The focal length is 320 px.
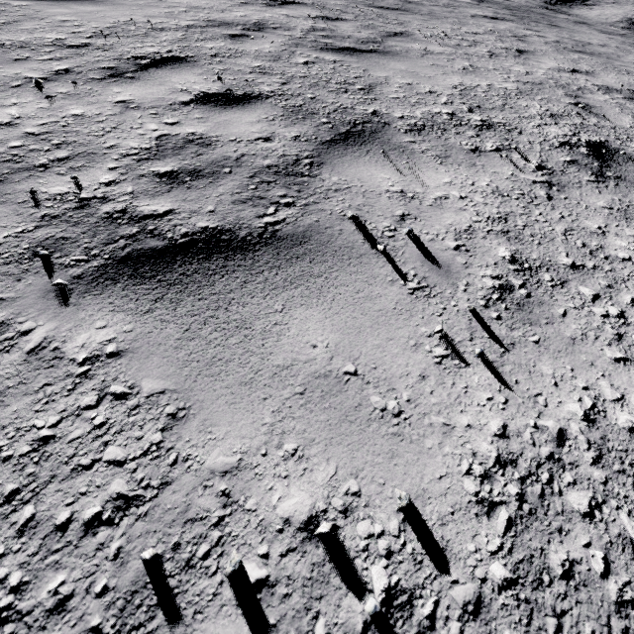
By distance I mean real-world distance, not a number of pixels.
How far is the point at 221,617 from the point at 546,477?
1.02m

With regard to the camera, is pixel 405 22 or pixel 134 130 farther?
pixel 405 22

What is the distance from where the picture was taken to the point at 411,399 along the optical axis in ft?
3.76

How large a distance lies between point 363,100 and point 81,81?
2432mm

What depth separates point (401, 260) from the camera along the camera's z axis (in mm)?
1626

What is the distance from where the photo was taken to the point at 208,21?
4.25 meters

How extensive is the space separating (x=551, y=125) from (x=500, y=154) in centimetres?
109

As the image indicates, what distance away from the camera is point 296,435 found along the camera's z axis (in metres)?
1.04

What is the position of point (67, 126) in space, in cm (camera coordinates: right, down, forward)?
(-170, -130, 216)

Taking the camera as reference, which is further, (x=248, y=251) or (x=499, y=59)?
(x=499, y=59)

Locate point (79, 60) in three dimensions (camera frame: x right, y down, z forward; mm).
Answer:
(-2223, -2400, 2971)

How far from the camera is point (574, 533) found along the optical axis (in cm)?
93

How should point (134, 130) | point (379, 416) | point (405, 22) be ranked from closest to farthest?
point (379, 416)
point (134, 130)
point (405, 22)

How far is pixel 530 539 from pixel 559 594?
0.12m

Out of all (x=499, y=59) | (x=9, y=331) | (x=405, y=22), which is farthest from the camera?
(x=405, y=22)

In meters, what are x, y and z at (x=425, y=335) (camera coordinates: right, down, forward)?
(0.46, 0.08, 1.33)

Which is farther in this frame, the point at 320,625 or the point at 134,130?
the point at 134,130

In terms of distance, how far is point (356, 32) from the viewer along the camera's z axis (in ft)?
16.0

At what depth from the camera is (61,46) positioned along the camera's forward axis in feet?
10.5

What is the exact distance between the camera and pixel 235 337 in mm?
1246

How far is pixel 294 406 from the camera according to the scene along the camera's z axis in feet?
3.60

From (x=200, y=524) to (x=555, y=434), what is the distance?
1192 millimetres

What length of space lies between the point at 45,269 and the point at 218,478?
1203 millimetres
